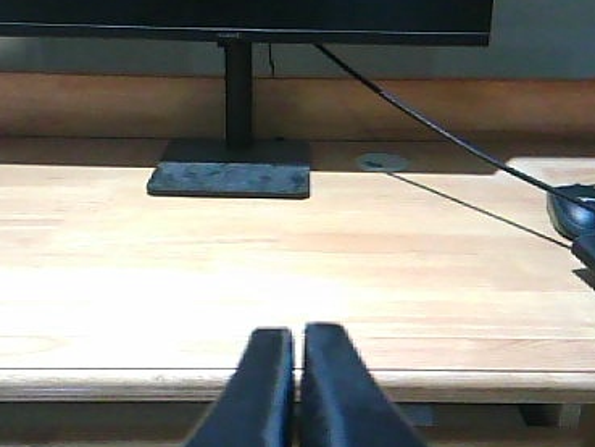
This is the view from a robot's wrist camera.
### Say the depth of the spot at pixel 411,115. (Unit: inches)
37.5 in

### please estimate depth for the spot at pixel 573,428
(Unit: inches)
23.6 in

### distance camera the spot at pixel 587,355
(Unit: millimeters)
578 mm

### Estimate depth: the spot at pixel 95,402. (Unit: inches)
21.8 in

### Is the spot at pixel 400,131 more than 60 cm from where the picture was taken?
yes

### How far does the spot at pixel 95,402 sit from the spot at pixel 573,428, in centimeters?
34.4 cm

